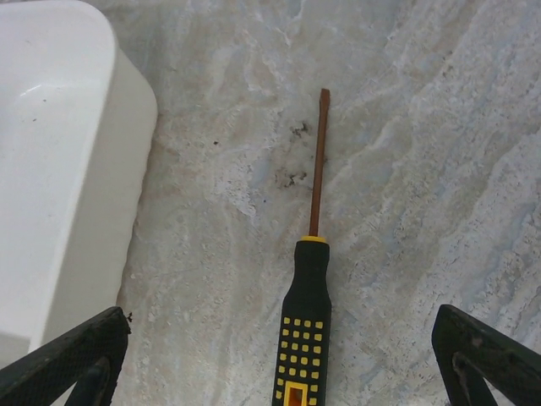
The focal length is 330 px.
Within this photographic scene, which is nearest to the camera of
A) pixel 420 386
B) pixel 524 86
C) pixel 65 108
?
pixel 420 386

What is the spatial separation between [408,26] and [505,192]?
4.68 inches

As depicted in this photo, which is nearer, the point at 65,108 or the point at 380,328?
the point at 380,328

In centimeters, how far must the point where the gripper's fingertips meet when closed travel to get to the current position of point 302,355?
7.1

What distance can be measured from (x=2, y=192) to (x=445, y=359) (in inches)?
12.05

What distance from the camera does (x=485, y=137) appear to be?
18.3 centimetres

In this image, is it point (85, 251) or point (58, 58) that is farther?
point (58, 58)

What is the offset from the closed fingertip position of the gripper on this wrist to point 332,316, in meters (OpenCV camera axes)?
(0.030, 0.027, 0.085)

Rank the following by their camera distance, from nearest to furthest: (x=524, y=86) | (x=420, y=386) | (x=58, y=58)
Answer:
(x=420, y=386) → (x=524, y=86) → (x=58, y=58)

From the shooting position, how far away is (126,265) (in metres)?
0.22

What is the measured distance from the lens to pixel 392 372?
16.7 centimetres

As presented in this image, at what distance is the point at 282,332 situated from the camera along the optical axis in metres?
0.16

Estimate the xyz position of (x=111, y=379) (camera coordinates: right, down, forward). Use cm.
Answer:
(-4.3, 4.6, 8.6)

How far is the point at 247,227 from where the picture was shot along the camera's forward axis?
204 millimetres

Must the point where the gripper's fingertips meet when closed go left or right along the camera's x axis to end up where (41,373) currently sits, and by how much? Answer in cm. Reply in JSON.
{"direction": "left", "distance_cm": 4.6}

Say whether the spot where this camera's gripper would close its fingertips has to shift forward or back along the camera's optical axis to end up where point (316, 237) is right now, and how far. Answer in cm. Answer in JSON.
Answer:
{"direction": "forward", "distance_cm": 8.2}

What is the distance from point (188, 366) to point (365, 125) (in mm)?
177

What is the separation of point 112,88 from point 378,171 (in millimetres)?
152

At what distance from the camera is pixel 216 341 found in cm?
19.1

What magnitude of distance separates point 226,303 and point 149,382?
0.07 metres

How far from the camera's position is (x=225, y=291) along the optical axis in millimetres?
197

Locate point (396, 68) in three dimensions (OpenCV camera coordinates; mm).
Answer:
(76, -84, 205)

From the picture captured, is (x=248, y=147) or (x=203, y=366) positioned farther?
(x=248, y=147)

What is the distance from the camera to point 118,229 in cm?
19.6

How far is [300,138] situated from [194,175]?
0.242 ft

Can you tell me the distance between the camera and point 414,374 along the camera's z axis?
16.5 centimetres

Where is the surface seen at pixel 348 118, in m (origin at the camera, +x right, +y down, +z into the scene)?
(0.046, -0.052, 0.204)
